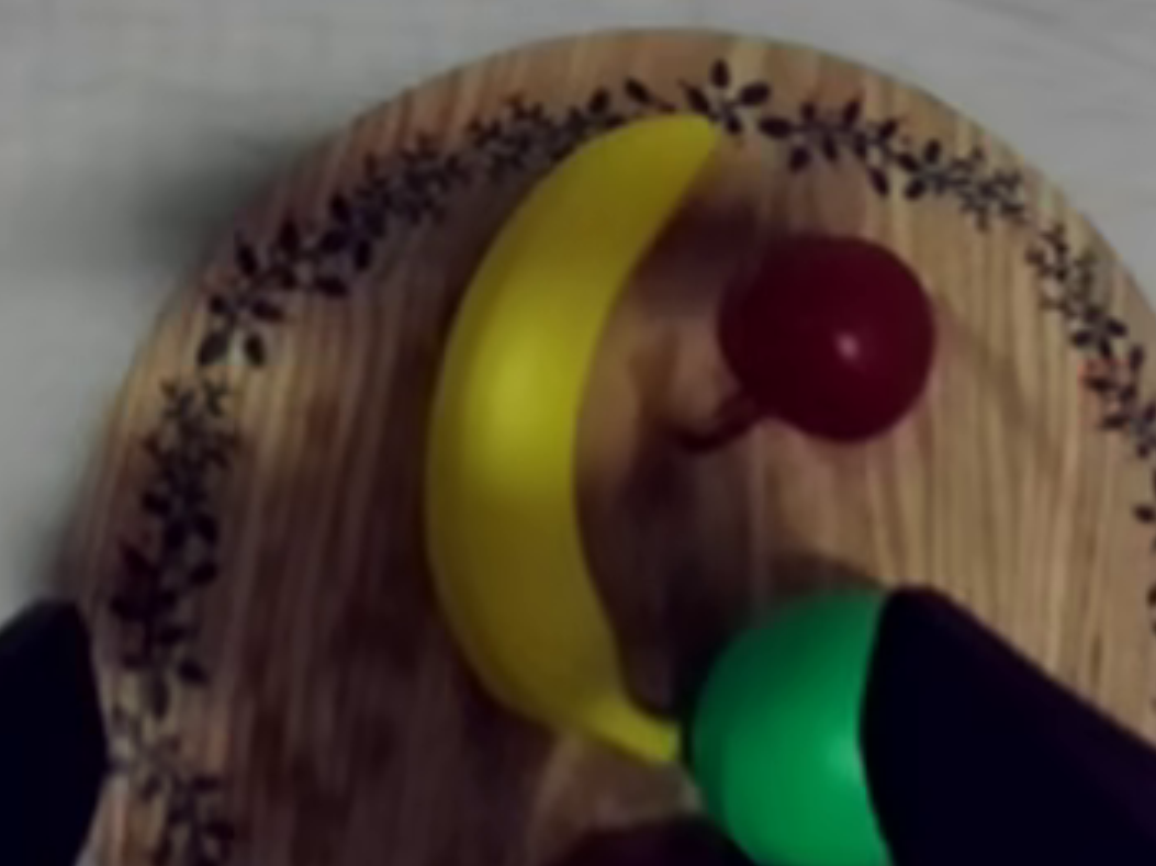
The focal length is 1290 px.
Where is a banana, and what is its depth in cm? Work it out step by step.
Pixel: (515, 591)
Edge pixels: (544, 718), (581, 150)
Size in pixels = √((581 − 544)² + (718 − 150)²) = 569 px
Actual size ≈ 12.6 cm
Depth = focal length × actual size ÷ size in pixels = 1290 × 12.6 ÷ 569 = 28.6 cm
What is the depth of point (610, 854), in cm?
27.8
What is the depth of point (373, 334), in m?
0.29
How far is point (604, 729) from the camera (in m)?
0.28
